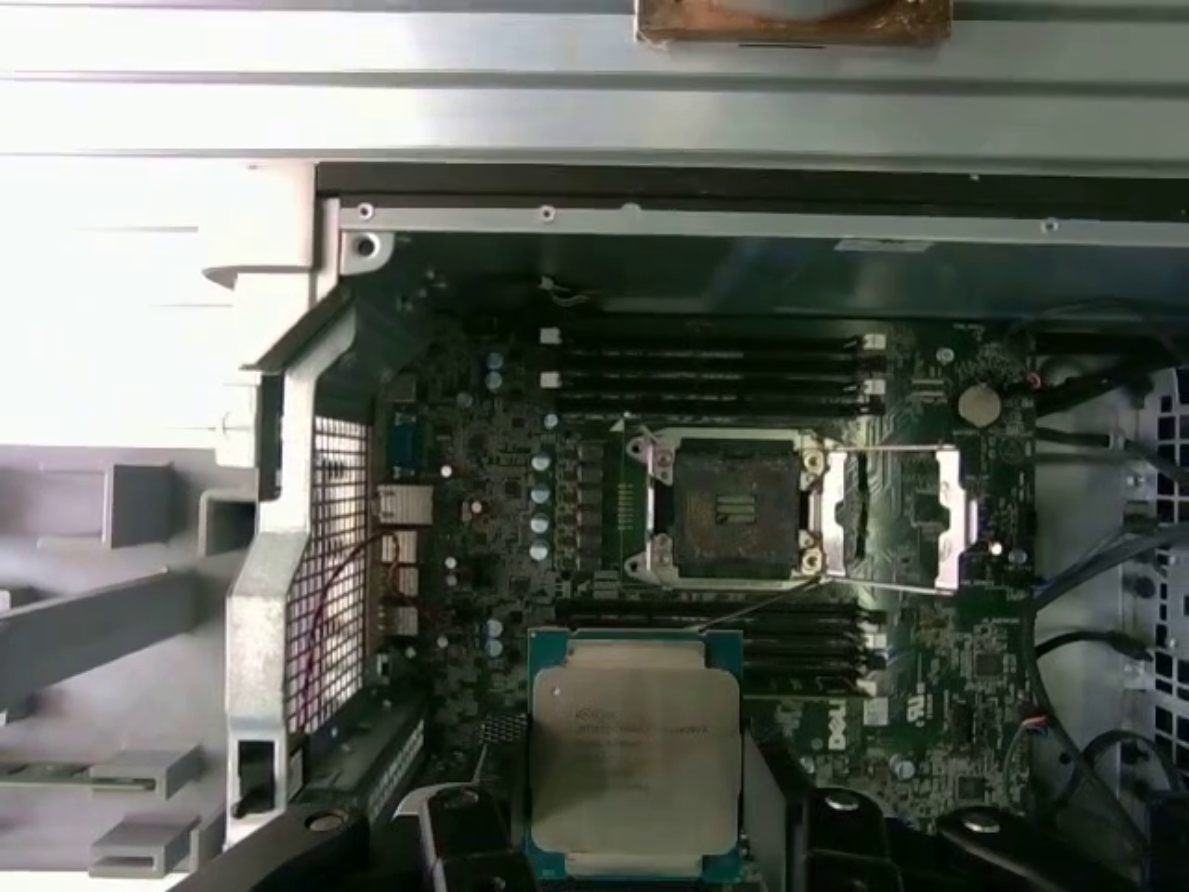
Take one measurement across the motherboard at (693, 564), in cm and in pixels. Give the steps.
True size: about 30.0 cm
Edge pixels: (383, 553), (1031, 577)
Size in pixels = sqrt((1031 - 383)^2 + (577 - 553)^2) = 648 px
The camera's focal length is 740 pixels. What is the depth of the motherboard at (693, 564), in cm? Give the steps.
Distance from the camera = focal length * true size / size in pixels = 740 * 30.0 / 648 = 34.3 cm
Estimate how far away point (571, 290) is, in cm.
31.3
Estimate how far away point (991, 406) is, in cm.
34.3
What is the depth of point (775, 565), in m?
0.345
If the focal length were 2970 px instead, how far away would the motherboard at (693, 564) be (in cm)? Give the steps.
Distance from the camera = focal length * true size / size in pixels = 2970 * 30.0 / 648 = 137.5 cm
